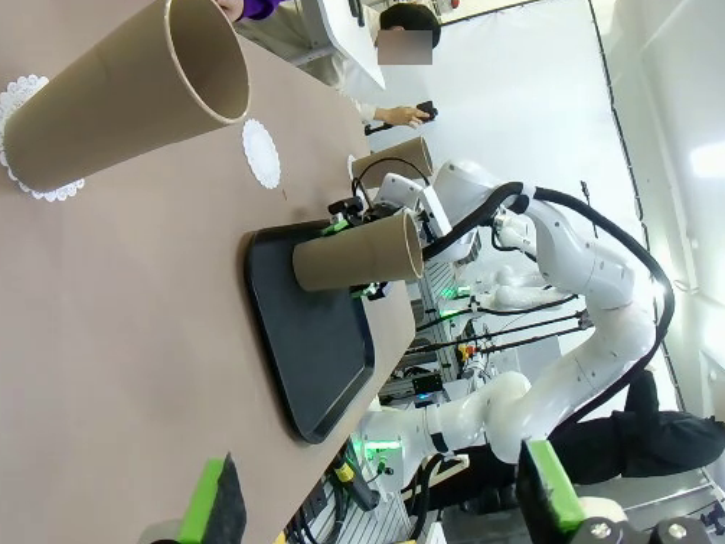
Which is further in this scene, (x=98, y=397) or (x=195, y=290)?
(x=195, y=290)

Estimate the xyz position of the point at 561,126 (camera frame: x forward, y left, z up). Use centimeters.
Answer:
(322.3, -131.8, 97.7)

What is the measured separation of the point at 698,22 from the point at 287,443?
11.551 ft

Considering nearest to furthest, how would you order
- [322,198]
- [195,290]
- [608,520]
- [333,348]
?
[608,520] < [195,290] < [333,348] < [322,198]

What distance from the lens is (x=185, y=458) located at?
0.390 meters

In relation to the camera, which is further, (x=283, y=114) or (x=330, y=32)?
(x=330, y=32)

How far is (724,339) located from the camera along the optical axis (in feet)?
9.655

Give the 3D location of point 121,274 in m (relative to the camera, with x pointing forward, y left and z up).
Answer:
(0.374, 0.185, -0.002)

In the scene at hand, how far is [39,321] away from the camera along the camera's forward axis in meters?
0.287

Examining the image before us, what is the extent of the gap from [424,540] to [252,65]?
1125 millimetres

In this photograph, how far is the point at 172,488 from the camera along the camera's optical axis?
1.192 feet

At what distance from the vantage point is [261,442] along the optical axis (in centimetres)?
50.7

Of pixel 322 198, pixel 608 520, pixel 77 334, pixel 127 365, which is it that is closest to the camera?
pixel 608 520

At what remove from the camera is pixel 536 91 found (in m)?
3.193

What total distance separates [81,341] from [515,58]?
341.3cm

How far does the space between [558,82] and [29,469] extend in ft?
11.660

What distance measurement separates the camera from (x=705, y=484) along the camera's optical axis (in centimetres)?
318.4

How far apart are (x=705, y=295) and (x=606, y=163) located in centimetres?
120.1

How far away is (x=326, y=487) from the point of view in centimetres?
91.7

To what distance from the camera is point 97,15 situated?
0.386m

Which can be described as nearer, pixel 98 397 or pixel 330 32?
pixel 98 397

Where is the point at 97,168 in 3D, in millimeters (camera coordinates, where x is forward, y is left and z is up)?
(295, 166, 65)

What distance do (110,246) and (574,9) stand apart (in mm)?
3606
